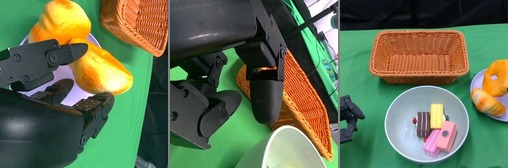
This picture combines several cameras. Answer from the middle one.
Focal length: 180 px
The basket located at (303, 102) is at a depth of 50.3cm.
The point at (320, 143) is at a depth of 34.7cm.
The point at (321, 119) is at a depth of 48.2cm.
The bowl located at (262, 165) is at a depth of 16.0cm.
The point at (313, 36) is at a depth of 104.2cm.
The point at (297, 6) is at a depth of 104.9cm.
